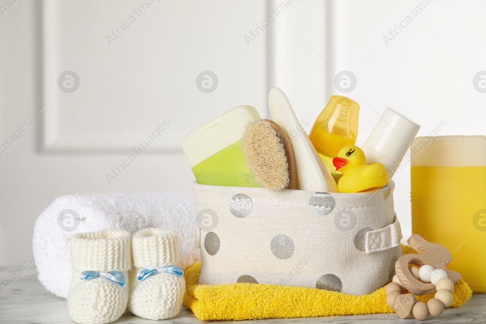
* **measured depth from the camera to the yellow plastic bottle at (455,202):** 75.6 cm
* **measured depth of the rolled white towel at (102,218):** 75.2 cm
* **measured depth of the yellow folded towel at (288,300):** 66.8 cm
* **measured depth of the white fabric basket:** 67.9 cm
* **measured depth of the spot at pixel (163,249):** 68.8 cm
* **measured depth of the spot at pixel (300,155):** 67.7 cm
